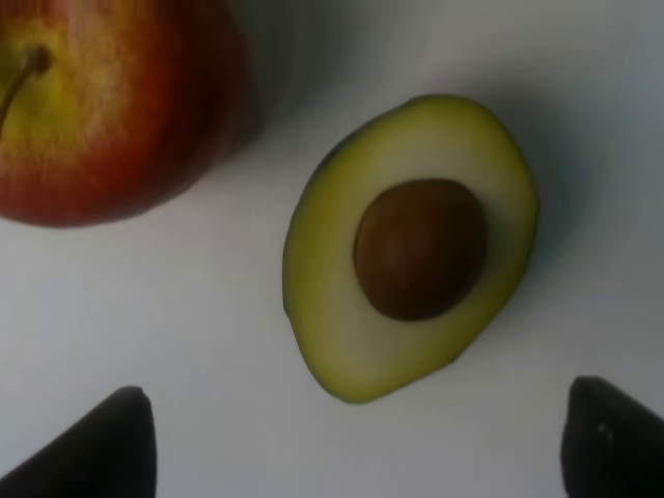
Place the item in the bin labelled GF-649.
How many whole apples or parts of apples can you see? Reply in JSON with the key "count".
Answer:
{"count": 1}
Does the TCP fall short of the avocado seen at (415, 244) after 6 centimeters along its heading?
Answer:
No
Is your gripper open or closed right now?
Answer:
It's open
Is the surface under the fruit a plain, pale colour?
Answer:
Yes, it is
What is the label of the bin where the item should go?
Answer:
GF-649
Determine the axial distance between the fingertips and the apple seen at (109, 103). Roughly is fine.
Answer:
About 4 centimeters
Which vertical adjustment, up or down in the camera picture, aims the jaws straight at the apple seen at (109, 103)?
Answer:
Up
Need to align with the avocado seen at (415, 244): what's my horizontal and vertical correction? Roughly is fine.
Answer:
Right 2 centimeters / up 2 centimeters
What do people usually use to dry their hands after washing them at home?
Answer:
A towel
